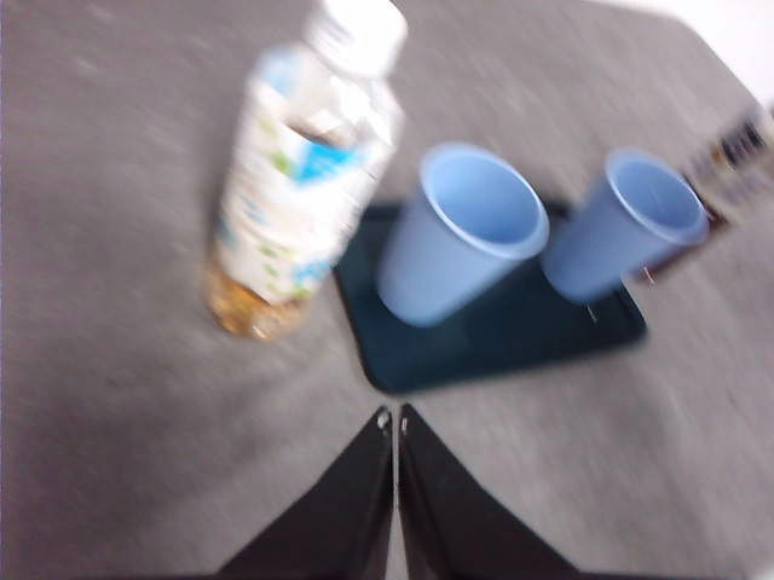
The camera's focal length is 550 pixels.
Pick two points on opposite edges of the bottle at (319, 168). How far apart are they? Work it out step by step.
True size ~ 6.5 cm
Edge pixels: (234, 149), (376, 181)
Apparent size = sqrt((376 - 234)**2 + (181 - 149)**2) = 146 px
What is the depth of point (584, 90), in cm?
70.3
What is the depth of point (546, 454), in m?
0.38
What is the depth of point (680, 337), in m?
0.51
